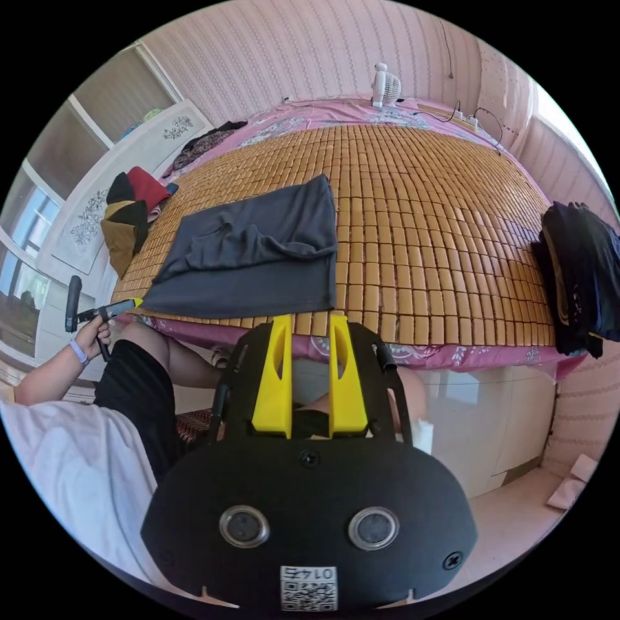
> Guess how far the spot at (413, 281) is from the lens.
Approx. 0.228 metres
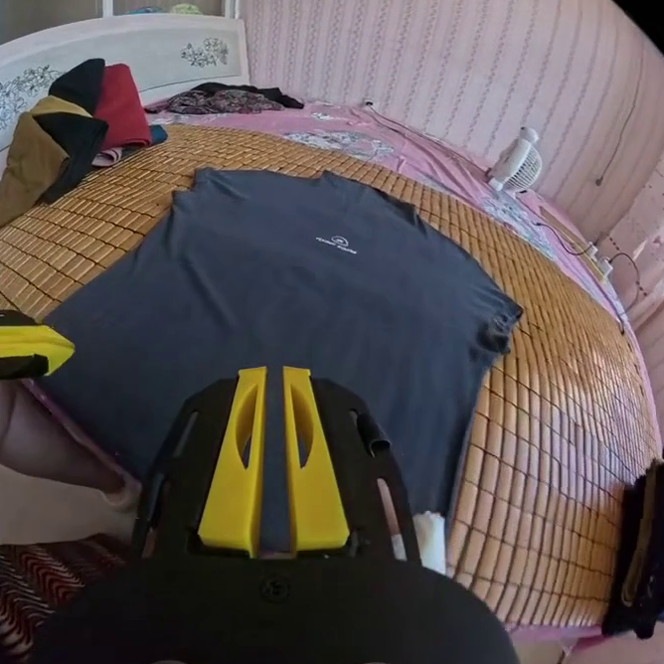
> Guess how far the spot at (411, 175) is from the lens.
Approx. 0.681 metres
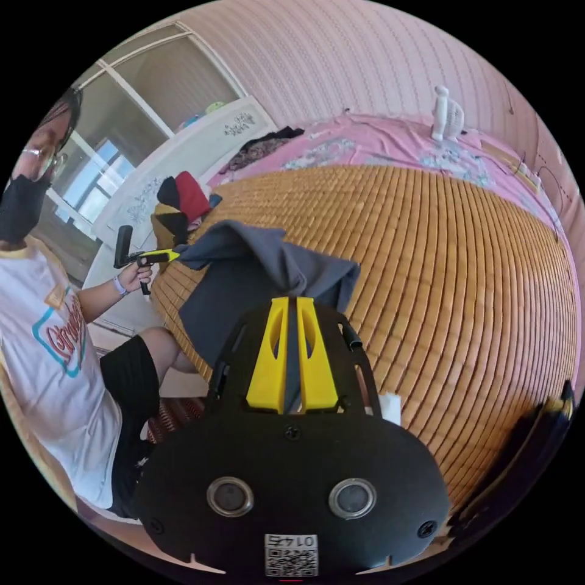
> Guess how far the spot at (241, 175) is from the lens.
Approx. 0.829 metres
